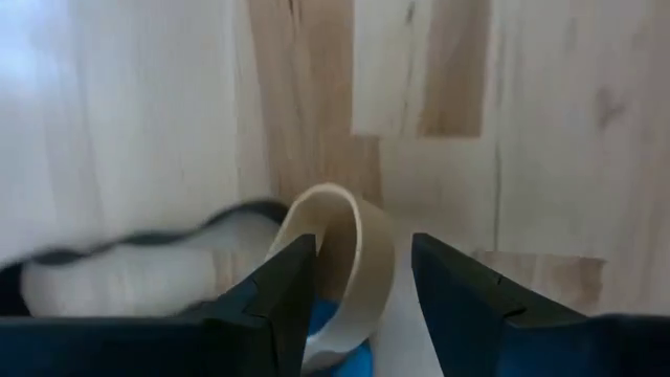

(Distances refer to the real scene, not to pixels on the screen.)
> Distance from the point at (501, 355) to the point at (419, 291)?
approx 39mm
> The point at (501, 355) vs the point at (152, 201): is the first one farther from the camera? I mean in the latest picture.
No.
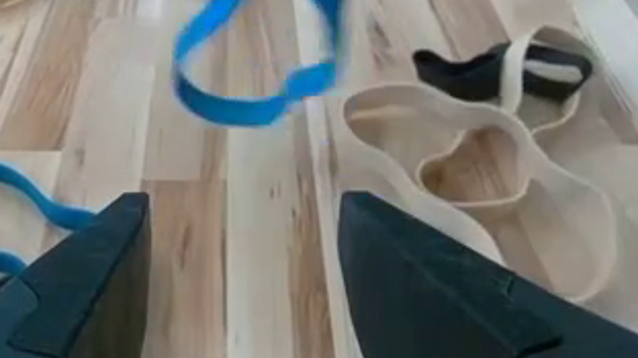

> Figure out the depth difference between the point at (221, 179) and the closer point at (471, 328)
Around 261mm, I think.
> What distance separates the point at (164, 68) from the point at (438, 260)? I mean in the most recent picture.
That's roughly 325mm.
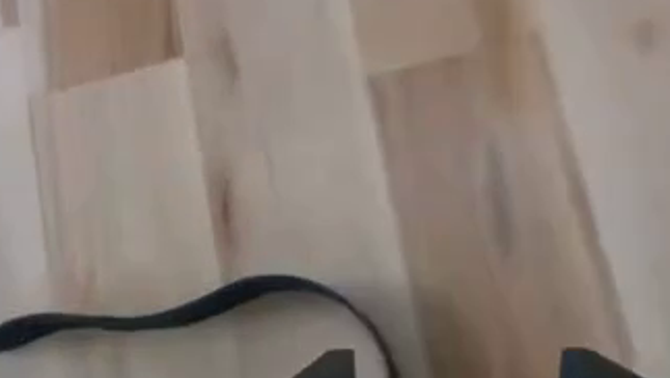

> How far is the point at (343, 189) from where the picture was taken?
I'd say 162mm.
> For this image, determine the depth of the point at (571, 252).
Looks like 146mm.
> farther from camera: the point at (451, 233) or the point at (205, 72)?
Farther: the point at (205, 72)
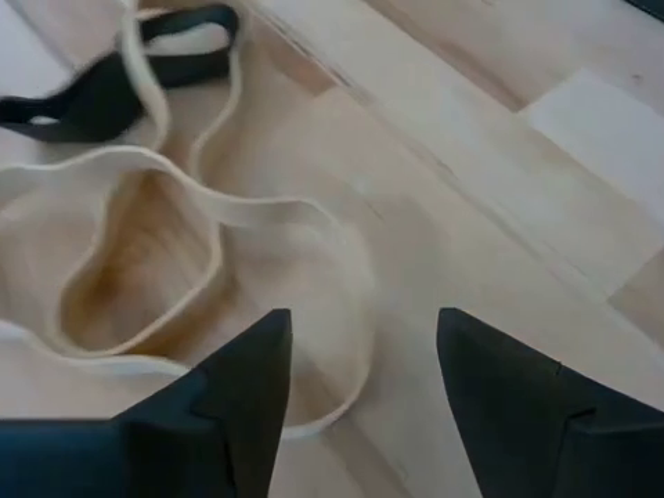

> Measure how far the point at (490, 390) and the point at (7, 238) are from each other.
Somewhere around 158mm.
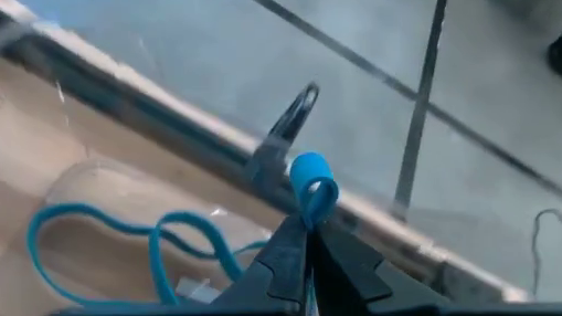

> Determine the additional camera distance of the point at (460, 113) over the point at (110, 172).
My estimate is 1697mm.
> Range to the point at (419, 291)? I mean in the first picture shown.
I'd say 99mm.
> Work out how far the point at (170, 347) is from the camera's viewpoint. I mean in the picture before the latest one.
It's roughly 132mm from the lens.
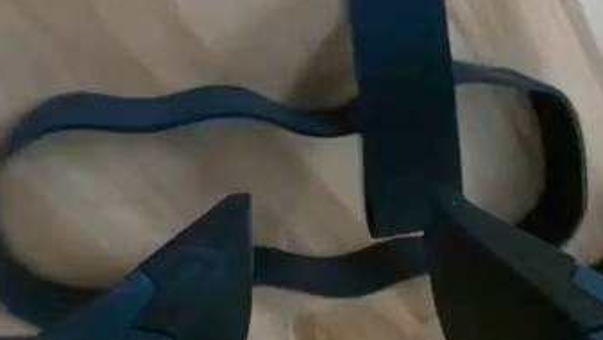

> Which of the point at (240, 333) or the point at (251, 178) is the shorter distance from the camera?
The point at (240, 333) is in front.
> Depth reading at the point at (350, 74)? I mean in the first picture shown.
Maybe 118mm.
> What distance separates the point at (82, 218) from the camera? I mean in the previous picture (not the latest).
It's about 200mm away.
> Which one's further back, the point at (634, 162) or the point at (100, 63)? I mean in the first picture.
That's the point at (100, 63).
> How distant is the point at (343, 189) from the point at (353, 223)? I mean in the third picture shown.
About 9mm.
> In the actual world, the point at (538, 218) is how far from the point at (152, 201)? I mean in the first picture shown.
147mm or so.
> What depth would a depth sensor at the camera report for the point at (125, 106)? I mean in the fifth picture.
It's about 238mm away.
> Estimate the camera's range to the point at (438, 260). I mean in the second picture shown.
Estimated at 85mm.
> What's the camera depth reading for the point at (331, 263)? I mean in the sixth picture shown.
Its depth is about 153mm.
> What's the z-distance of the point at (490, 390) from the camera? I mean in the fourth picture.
80mm, roughly.
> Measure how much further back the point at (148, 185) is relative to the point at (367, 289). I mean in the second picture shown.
Something like 228mm.
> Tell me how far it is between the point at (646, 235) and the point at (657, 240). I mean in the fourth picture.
I get 4mm.
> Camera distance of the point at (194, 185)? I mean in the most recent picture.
It's 137mm away.
